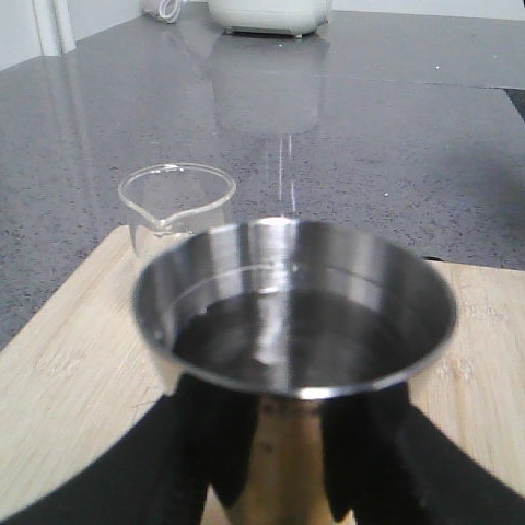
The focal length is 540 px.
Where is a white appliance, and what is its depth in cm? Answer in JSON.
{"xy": [280, 16], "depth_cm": 89.1}
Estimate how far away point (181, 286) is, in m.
0.09
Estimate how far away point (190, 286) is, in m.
0.10
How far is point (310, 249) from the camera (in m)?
0.10
